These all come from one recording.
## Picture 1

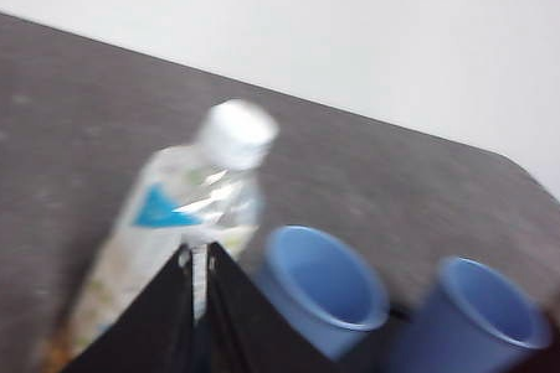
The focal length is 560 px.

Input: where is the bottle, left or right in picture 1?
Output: left
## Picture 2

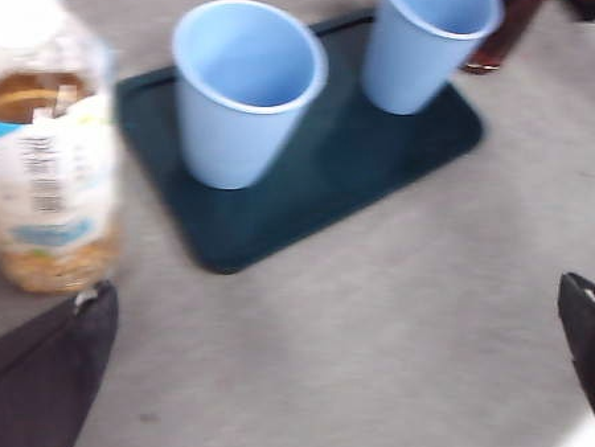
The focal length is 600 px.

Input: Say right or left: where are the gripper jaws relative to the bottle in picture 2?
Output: right
